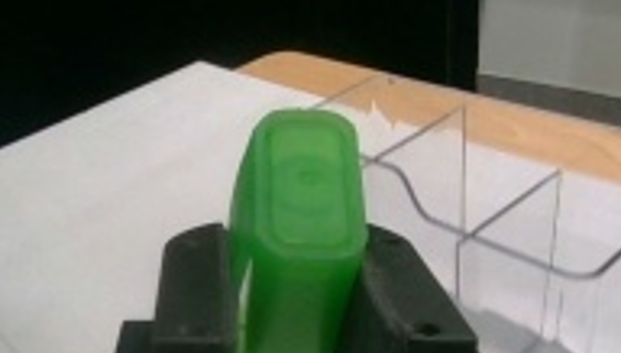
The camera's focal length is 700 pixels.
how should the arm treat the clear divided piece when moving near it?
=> Move slowly and keep clear of its thin upright panels, since they're transparent and easy to bump.
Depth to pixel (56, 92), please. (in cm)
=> 103.3 cm from the camera.
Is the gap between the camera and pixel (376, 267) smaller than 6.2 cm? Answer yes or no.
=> No
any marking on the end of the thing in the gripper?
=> Yes, there's a rounded rectangular outline on the end facing the camera, with a faint round mark inside it.
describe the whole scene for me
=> A dark two-jaw gripper is holding a green, slightly see-through object over a surface covered in white paper. A clear plastic divided holder stands on the right, with a wooden edge showing past the paper. The background is mostly black, with a grey patch at the upper right.
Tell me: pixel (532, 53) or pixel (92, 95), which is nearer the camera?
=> That would be pixel (92, 95).
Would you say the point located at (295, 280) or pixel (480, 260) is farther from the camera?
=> Farther: pixel (480, 260)
